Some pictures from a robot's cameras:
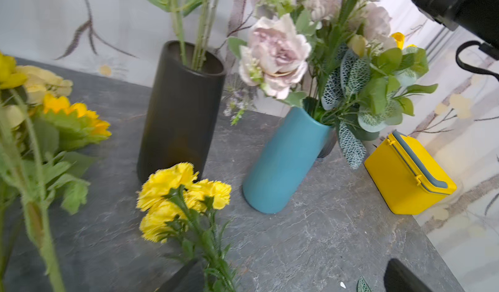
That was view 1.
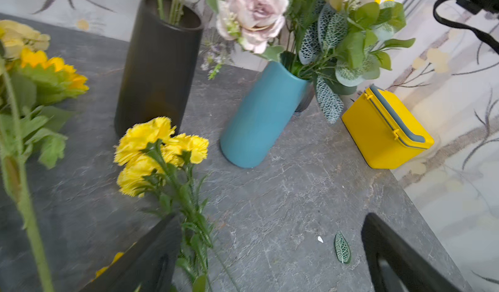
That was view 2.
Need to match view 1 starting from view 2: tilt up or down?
up
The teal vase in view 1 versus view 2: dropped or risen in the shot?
dropped
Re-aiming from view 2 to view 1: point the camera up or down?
up
